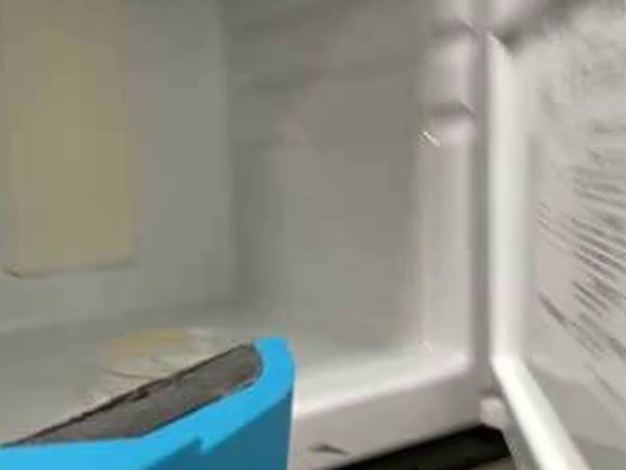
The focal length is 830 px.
If you measured straight from point x=122, y=26 to point x=87, y=153 with a ruler, what would you get? Measure in inches. Just the number.
3.7
Is distance camera to point x=122, y=26 smaller than 12 in?
Nope
Could you figure out which of point x=467, y=272 and point x=153, y=285 is farther away?
point x=153, y=285
Which sits in front relative to the camera, point x=153, y=265 or point x=380, y=74?
point x=380, y=74
how far point x=318, y=267 from point x=153, y=265
Measure in inches. Just the number.
5.3
How far away from the viewer does point x=87, y=153 sit? Measure in inches. Just the number.
23.3
